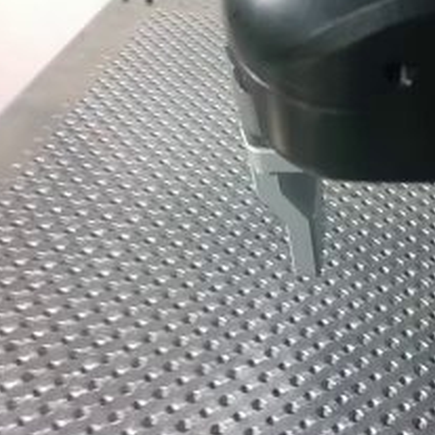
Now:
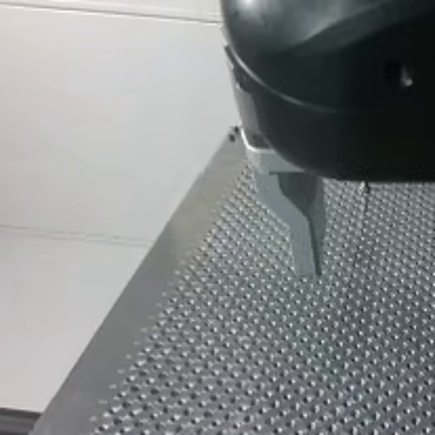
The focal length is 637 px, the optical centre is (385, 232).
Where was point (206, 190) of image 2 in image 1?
[79, 59]
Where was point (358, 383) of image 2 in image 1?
[273, 331]
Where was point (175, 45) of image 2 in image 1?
out of view
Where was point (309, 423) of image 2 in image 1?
[191, 394]
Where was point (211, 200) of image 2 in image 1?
[83, 72]
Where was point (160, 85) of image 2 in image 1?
out of view
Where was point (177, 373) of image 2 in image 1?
out of view
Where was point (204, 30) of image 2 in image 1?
out of view
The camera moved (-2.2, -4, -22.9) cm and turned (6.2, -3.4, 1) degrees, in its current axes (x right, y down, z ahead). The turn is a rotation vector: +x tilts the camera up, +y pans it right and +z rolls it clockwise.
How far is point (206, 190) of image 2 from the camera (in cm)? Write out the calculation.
Match in image 1: (79, 59)
Lens distortion: small
Corrected for the turn = (79, 59) rotated by (-6.2, 3.4, -1) degrees = (128, 139)
Disparity in x = 128 - 206 = -78 px
Pixels from centre = 128 - 385 = -257 px
Depth = (focal length * move right - pixels from centre * move ahead) / disparity = (637 * (-2.2) - (-257) * (-22.9)) / (-78) = (-1401.4 - 5885.3) / (-78) = -7286.7 / (-78) = 93.4 cm
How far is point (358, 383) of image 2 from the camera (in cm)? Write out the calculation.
Match in image 1: (273, 331)
Lens distortion: small
Corrected for the turn = (273, 331) rotated by (-6.2, 3.4, -1) degrees = (312, 404)
Disparity in x = 312 - 358 = -46 px
Pixels from centre = 312 - 385 = -73 px
Depth = (focal length * move right - pixels from centre * move ahead) / disparity = (637 * (-2.2) - (-73) * (-22.9)) / (-46) = (-1401.4 - 1671.7) / (-46) = -3073.1 / (-46) = 66.8 cm
